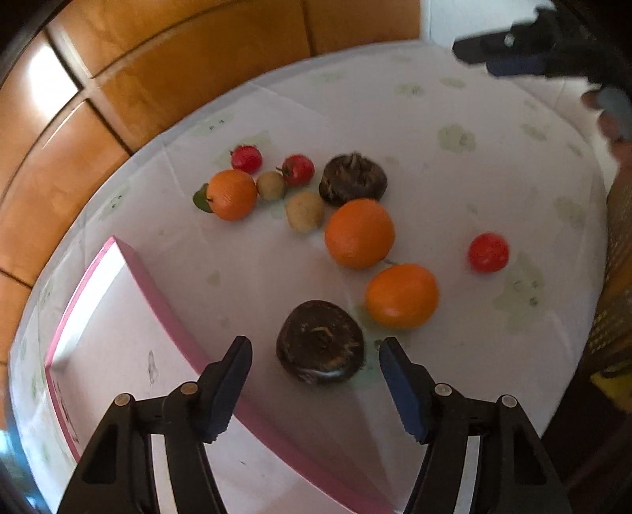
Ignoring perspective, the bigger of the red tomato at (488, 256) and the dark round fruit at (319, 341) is the dark round fruit.
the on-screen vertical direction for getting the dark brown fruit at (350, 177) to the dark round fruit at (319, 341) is down
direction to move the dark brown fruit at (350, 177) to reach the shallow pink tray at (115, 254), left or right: left
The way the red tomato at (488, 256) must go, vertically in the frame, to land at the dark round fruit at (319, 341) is down.
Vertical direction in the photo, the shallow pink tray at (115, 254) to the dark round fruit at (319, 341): down.
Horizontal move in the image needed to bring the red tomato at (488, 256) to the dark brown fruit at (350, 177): left.
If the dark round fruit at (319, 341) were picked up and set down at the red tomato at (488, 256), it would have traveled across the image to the right.
